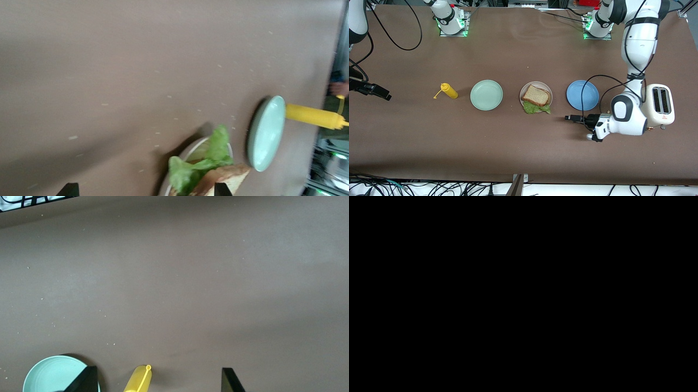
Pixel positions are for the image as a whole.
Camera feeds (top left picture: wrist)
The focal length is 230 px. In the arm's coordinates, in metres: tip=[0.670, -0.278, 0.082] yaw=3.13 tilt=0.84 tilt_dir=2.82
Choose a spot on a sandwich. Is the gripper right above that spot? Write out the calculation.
Sandwich: at (207, 193)
Where the gripper would land: (82, 145)
Offset right in the picture ≈ 0.119 m
Offset up in the picture ≈ -0.092 m
Picture right, in the arm's axes = (cos(yaw), sin(yaw)) = (cos(3.13), sin(3.13)) = (-1.000, 0.012)
Picture up, in the arm's axes = (-sin(yaw), cos(yaw)) = (-0.012, -1.000)
Move = offset right × picture right + offset up × picture up = 0.119 × (-1.000, 0.012) + (-0.092) × (-0.012, -1.000) = (-0.118, 0.093) m
Target = tip + move = (0.670, -0.278) + (-0.118, 0.093) = (0.552, -0.185) m
Length of the move = √((-0.118)² + 0.093²) = 0.150 m
Lined up (within 0.02 m)? 0.150 ≥ 0.02, so no
